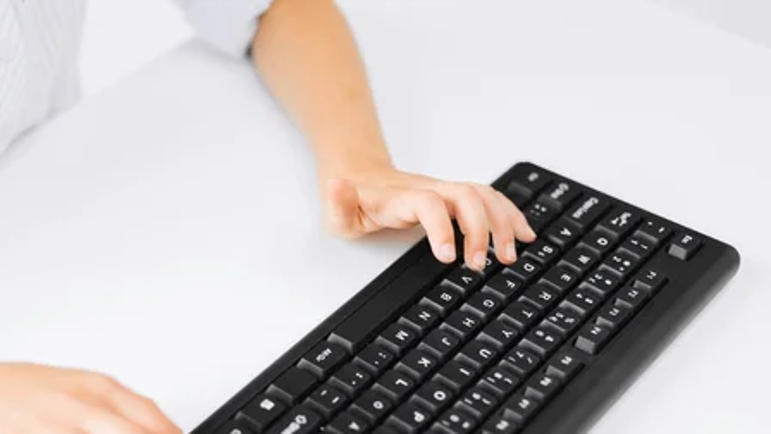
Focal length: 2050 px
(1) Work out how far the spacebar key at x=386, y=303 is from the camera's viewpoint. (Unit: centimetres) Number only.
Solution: 115.9
